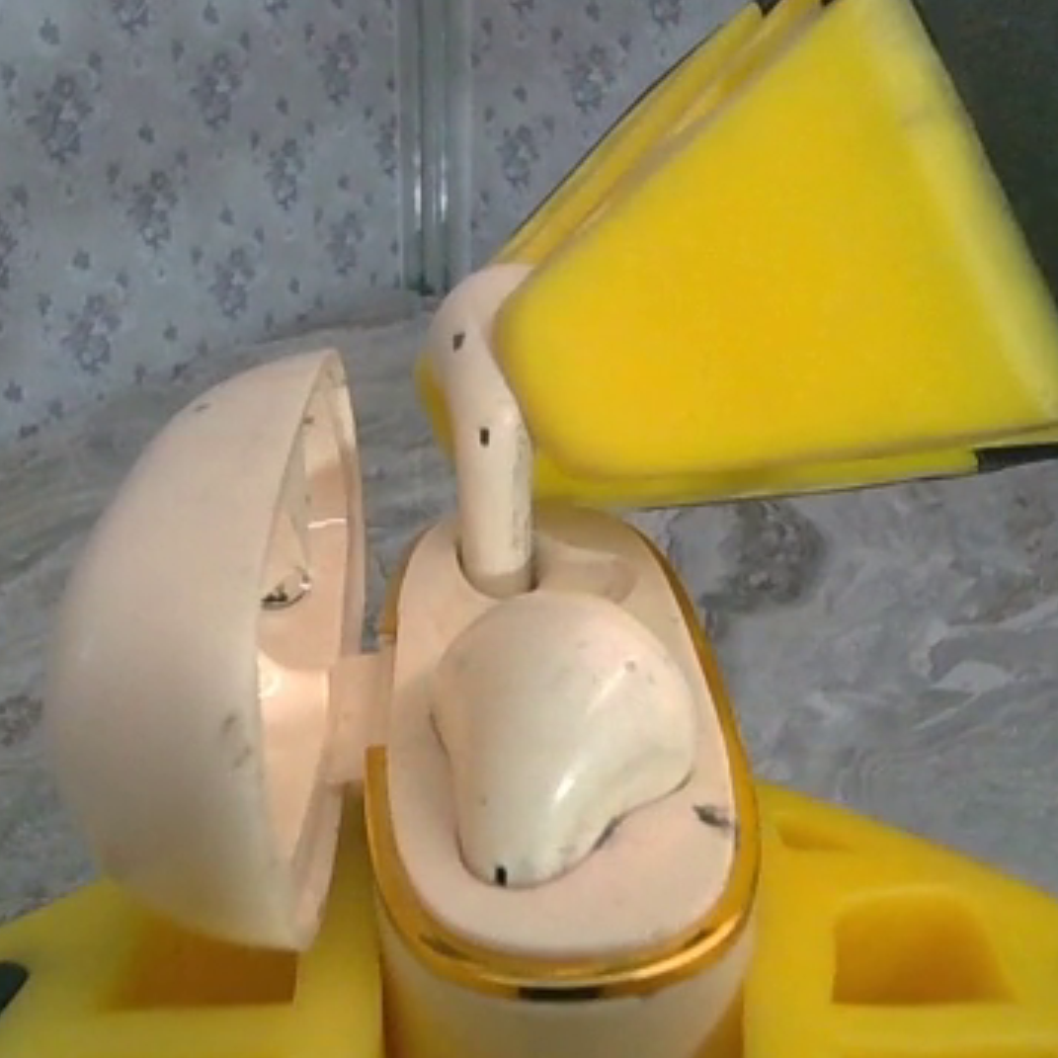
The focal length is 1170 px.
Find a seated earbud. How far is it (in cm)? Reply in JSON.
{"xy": [552, 754], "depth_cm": 6.0}
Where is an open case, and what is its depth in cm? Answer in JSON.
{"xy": [573, 902], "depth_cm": 5.8}
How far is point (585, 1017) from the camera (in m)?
0.056
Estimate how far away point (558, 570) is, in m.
0.090
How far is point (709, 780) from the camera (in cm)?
6.5
